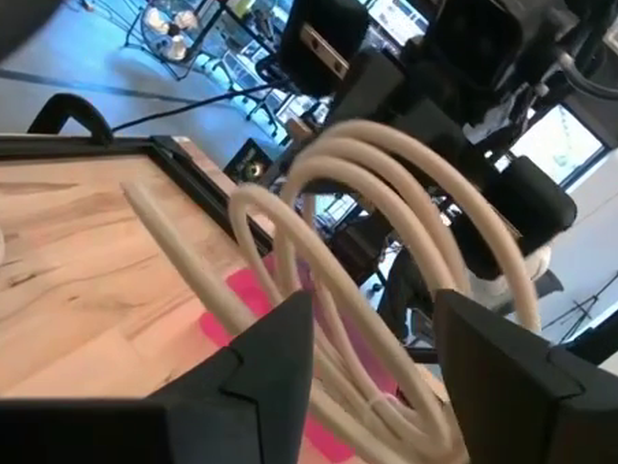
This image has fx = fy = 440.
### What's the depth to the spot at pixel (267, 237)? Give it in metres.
~0.788 m

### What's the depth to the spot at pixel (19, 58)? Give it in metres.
~2.595 m

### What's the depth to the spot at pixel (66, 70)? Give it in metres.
~2.881 m

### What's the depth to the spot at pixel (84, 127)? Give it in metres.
~0.644 m

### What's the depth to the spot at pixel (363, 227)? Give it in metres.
~0.660 m

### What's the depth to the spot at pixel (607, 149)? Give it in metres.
~3.875 m

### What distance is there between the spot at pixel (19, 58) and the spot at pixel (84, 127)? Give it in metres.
~2.496 m

